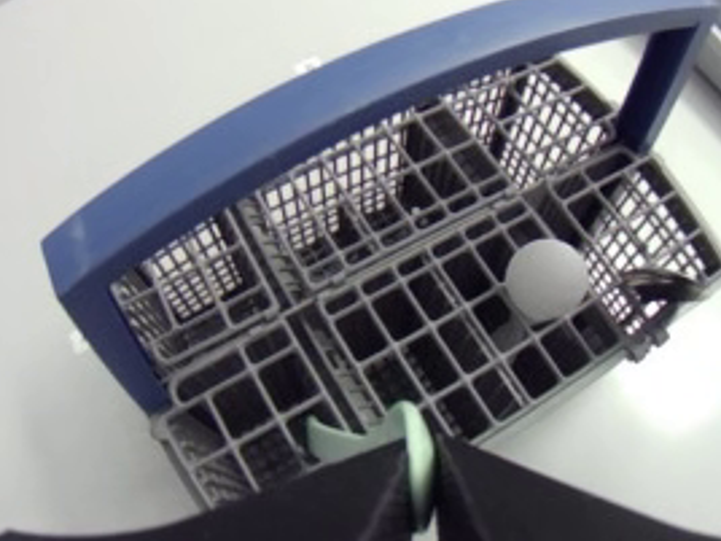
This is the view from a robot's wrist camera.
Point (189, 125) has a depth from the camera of 39.6 centimetres.
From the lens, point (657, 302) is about 21.8 centimetres away.
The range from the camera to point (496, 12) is 13.6 centimetres.
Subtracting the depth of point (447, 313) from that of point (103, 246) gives -9.3 centimetres.
